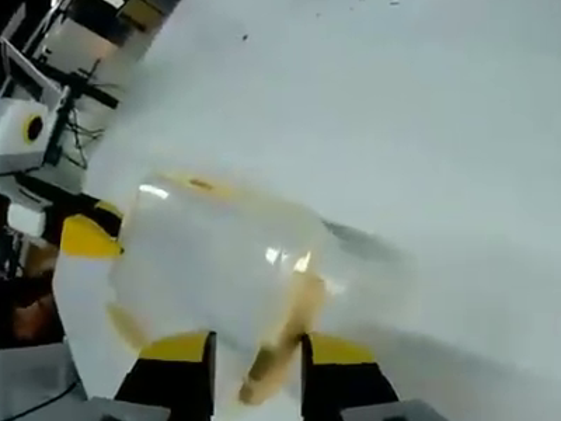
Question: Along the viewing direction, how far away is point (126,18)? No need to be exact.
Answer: 411 centimeters

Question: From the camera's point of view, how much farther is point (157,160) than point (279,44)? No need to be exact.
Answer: 8 centimeters

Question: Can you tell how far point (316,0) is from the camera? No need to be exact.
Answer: 30 centimeters

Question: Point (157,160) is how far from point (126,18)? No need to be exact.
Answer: 572 centimeters

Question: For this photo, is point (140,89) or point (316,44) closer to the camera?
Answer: point (316,44)

